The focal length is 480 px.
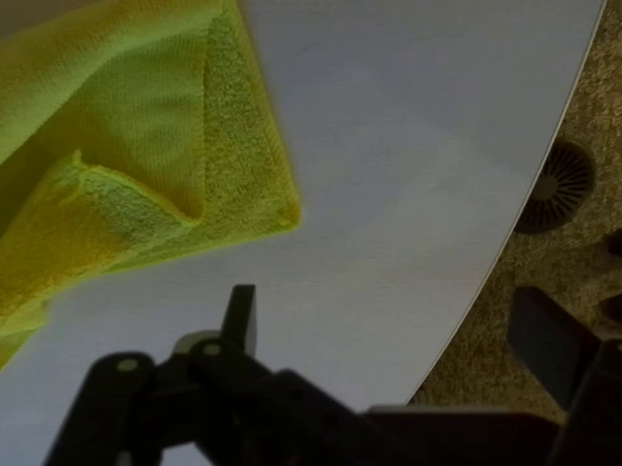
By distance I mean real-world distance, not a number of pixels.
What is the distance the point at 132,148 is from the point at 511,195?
0.184m

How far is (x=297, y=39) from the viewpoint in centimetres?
19.9

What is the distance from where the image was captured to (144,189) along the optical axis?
21.1 cm

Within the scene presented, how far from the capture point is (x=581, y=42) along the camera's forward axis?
0.206 metres

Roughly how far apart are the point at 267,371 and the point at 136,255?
0.147 meters

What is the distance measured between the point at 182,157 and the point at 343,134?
0.246ft

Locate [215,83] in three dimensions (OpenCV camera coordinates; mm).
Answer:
(-42, -66, 207)

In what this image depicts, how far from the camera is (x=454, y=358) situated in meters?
1.268

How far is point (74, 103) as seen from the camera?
0.666 ft

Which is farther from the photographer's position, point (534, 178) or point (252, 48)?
point (534, 178)

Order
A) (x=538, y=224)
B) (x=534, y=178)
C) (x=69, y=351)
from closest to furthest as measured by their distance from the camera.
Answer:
(x=534, y=178) < (x=69, y=351) < (x=538, y=224)

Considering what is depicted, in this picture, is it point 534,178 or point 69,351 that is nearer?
point 534,178

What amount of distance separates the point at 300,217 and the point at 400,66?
84 millimetres

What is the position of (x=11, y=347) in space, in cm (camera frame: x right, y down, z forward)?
(-16.3, 6.2, 25.2)

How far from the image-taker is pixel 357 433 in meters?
0.079

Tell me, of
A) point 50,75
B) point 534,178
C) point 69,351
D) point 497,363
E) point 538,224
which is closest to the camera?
point 50,75

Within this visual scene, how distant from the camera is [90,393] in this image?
96 mm

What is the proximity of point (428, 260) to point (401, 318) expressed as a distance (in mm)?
41

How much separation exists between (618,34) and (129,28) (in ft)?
3.376

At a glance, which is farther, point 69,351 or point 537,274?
point 537,274

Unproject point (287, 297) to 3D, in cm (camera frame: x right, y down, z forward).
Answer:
(-1.3, 3.6, 26.5)

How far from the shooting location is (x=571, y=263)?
1.147 metres

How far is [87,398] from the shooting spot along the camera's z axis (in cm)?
9.4
